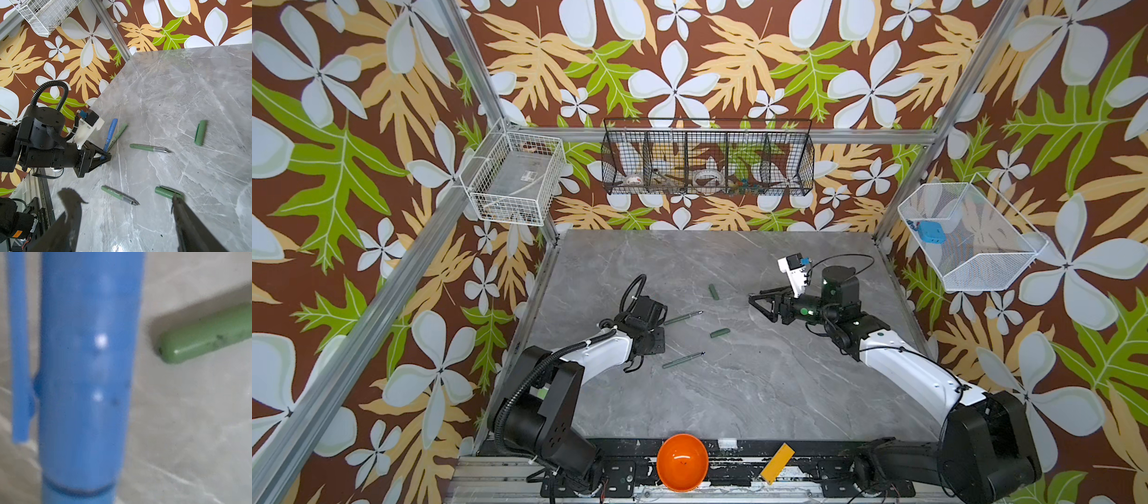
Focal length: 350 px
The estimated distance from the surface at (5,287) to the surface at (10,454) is 0.05 m.
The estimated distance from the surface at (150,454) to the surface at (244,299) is 0.06 m.
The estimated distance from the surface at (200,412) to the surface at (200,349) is 0.02 m.
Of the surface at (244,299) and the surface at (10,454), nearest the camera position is the surface at (10,454).
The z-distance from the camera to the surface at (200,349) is 0.11 m.
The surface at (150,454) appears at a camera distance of 0.12 m.
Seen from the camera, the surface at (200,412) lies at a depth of 0.12 m.
